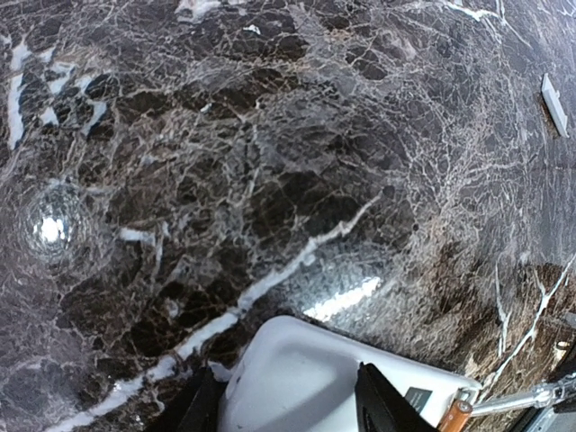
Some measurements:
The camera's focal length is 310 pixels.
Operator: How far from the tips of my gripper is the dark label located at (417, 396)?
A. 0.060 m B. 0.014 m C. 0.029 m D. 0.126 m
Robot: A.
